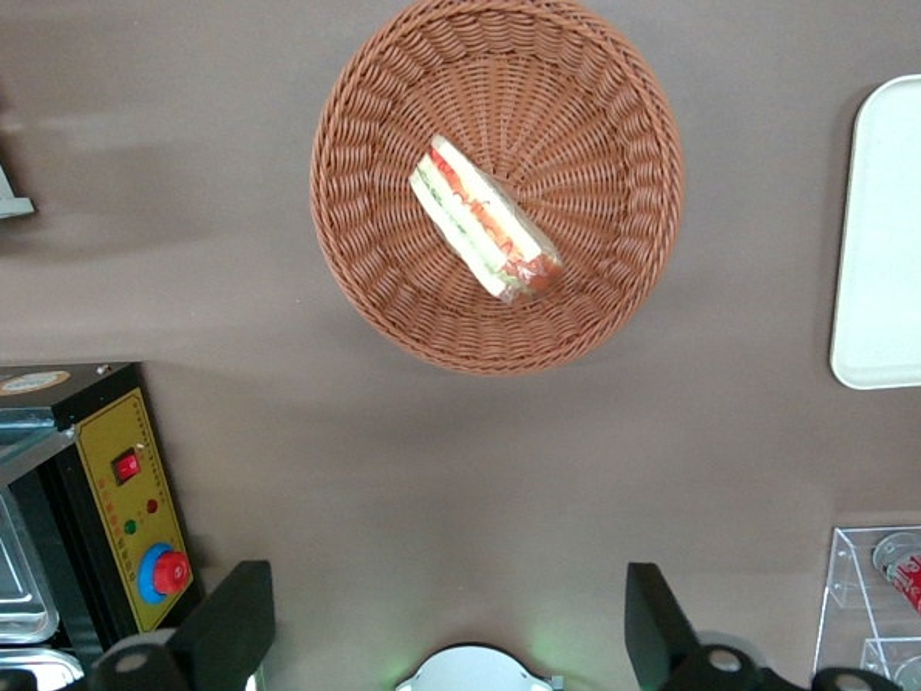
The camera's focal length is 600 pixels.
L/R of the basket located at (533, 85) w.r.t. gripper = right
the basket depth value = 48 centimeters
